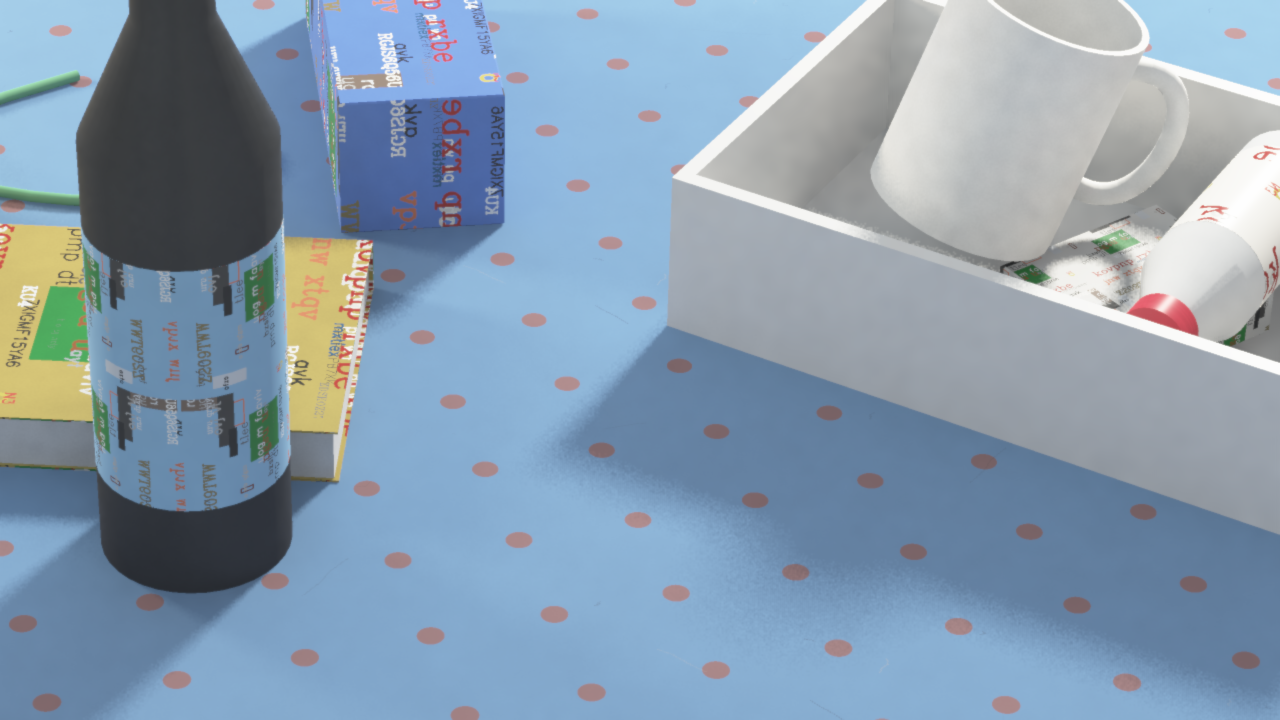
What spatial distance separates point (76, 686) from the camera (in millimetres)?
1524

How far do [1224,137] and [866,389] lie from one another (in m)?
0.213

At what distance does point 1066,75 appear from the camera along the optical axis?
1670 mm

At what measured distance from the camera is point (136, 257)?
148.8 cm

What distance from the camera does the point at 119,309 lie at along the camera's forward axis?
1506 millimetres

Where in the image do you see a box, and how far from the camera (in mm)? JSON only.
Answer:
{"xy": [410, 112], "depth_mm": 1759}

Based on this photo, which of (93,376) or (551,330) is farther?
(551,330)

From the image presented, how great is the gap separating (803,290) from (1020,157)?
107 millimetres

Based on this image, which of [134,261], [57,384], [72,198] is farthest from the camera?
[72,198]

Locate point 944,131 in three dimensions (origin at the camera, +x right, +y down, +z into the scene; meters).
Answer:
(0.128, -0.096, 1.695)

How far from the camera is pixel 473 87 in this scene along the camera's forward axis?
1766 mm

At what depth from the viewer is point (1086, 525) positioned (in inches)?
63.96

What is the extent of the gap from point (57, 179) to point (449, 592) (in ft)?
1.157

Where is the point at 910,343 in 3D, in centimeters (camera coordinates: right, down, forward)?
(11.2, -0.7, 167.2)

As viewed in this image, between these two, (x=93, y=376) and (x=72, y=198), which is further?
(x=72, y=198)

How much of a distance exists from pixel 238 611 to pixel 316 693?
59 mm

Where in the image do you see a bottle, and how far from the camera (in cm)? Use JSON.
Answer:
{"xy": [1219, 250], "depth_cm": 165.7}

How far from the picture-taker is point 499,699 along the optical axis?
5.001ft

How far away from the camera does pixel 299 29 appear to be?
6.358ft
